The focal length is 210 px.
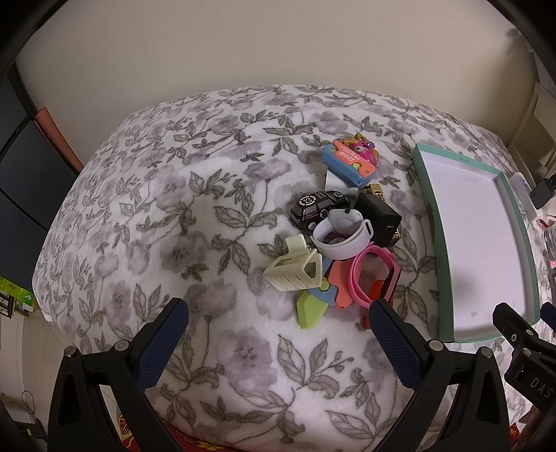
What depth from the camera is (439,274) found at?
0.196 m

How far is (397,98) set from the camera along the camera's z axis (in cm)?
37.9

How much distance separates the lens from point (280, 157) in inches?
12.32

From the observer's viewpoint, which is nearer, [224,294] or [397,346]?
[397,346]

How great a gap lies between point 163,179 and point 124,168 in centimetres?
18.2

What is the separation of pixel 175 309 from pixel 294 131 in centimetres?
33.8

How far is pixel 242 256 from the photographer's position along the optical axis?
0.246 m

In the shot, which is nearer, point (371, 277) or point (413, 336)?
point (413, 336)

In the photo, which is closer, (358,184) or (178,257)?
(358,184)

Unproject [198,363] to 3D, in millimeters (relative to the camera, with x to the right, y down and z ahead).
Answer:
(-85, 135, 193)

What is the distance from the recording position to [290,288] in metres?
0.208

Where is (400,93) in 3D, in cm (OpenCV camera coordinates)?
(31.6, -37.2, 38.3)

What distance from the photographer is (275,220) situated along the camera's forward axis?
0.263 m

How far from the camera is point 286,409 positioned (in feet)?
0.535

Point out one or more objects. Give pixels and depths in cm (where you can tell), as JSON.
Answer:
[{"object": "white band", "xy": [342, 233]}, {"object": "blue-orange toy", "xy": [348, 162], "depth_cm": 23.3}, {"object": "pink watch", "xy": [375, 275], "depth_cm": 21.6}, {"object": "black toy car", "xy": [318, 209], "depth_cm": 23.0}, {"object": "black charger", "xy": [379, 217], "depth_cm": 18.8}]

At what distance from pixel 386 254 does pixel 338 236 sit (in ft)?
0.188

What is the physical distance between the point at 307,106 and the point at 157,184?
1.075 ft

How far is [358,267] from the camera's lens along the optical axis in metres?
0.198
